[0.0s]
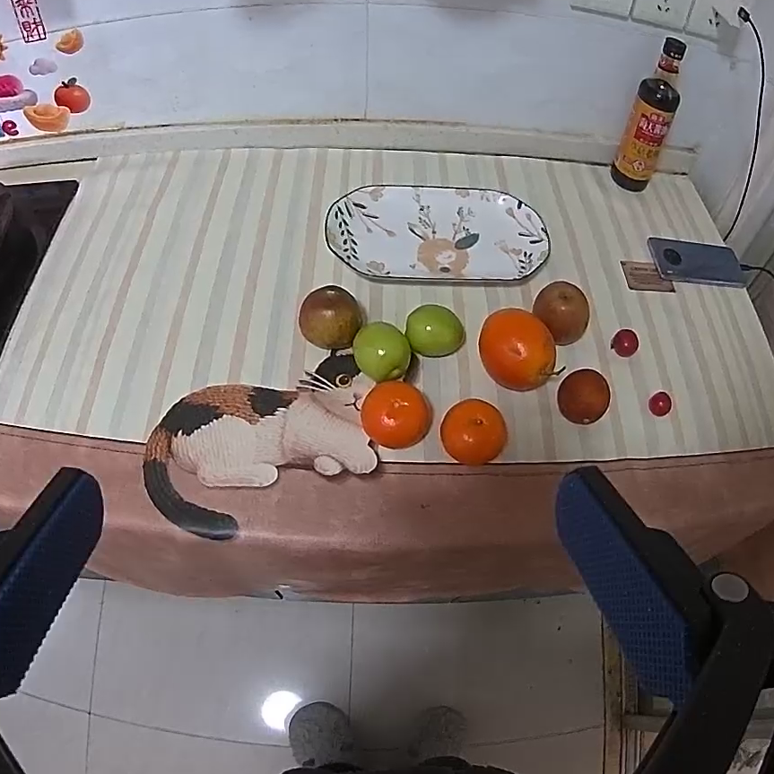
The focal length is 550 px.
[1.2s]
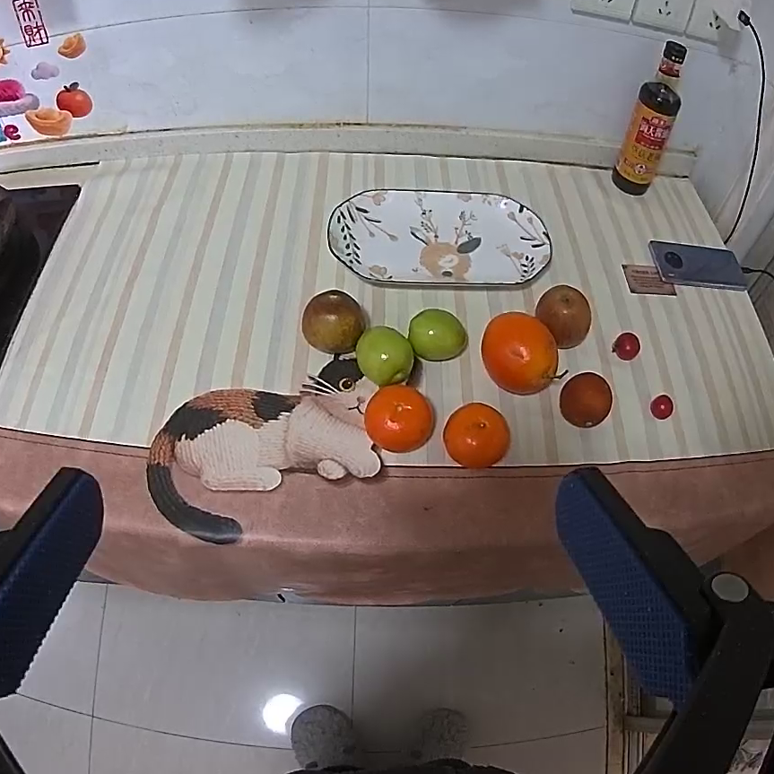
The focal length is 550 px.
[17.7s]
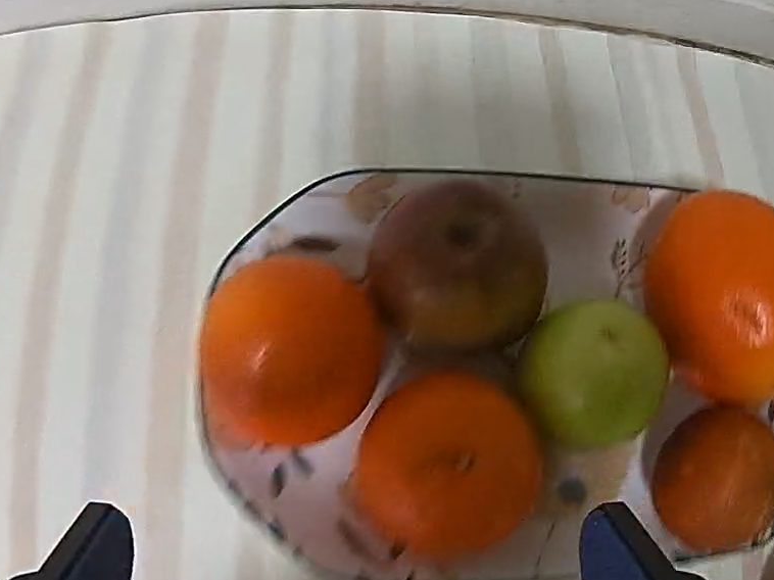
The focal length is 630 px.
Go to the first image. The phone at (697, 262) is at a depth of 64 cm.
